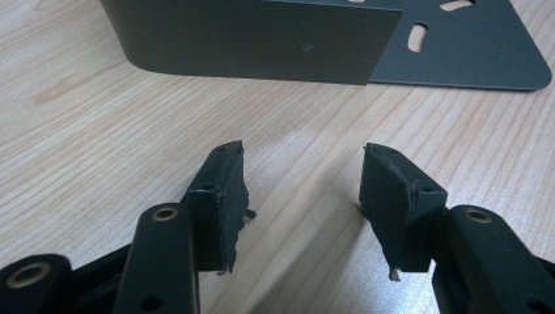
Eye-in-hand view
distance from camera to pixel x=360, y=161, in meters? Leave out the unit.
0.119
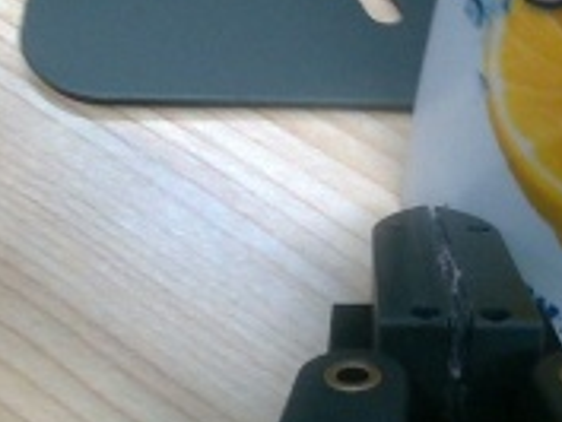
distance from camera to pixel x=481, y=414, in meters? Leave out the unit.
0.075
